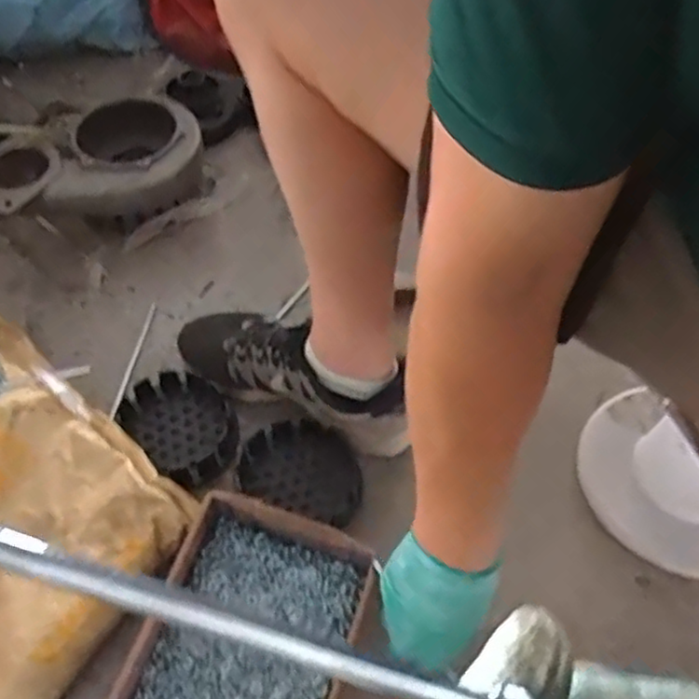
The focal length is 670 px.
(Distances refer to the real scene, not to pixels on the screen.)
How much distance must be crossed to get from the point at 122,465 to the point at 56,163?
1.328 ft

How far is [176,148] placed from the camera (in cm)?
84.4

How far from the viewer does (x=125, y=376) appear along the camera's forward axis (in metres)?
0.762

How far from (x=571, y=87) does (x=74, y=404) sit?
557mm

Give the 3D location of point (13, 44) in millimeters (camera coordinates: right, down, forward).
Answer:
(-515, -463, 1016)

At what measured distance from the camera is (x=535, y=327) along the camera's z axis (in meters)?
0.384

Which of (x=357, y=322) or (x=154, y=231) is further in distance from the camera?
(x=154, y=231)

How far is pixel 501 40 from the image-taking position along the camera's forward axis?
10.94 inches

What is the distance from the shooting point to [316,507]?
0.684m

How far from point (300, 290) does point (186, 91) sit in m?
0.386

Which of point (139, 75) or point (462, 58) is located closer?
point (462, 58)

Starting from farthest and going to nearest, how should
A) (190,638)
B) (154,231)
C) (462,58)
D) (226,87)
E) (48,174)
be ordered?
1. (226,87)
2. (154,231)
3. (48,174)
4. (190,638)
5. (462,58)

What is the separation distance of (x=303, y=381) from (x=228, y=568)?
197 mm

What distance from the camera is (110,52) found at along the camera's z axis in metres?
1.092

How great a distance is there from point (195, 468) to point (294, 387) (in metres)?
0.142

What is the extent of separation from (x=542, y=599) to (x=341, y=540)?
229mm

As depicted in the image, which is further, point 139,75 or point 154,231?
point 139,75

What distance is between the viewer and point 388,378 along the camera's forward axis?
0.671 metres

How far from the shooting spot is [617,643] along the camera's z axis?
0.642m

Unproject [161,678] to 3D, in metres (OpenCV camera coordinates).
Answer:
(-0.168, 0.294, 0.559)

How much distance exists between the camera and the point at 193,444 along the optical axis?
2.365 ft

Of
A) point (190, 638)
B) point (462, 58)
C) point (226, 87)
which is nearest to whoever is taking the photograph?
point (462, 58)

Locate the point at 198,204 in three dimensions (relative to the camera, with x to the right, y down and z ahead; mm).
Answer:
(-208, -196, 917)
